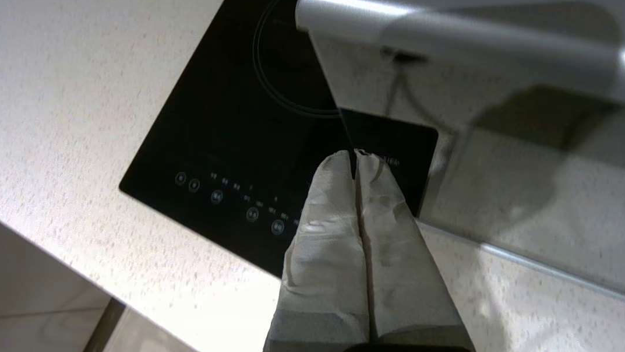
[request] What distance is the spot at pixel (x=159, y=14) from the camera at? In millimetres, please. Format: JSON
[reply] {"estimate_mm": 478}
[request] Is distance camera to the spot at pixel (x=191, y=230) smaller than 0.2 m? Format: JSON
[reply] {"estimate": false}
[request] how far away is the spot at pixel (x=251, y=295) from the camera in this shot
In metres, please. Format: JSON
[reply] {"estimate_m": 0.346}
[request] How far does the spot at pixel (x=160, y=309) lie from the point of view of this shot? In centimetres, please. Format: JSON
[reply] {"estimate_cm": 36.6}
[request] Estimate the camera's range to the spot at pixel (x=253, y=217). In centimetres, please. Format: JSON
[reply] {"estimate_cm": 36.4}
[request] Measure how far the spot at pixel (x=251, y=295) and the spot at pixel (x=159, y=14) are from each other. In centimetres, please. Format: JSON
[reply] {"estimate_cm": 36.8}
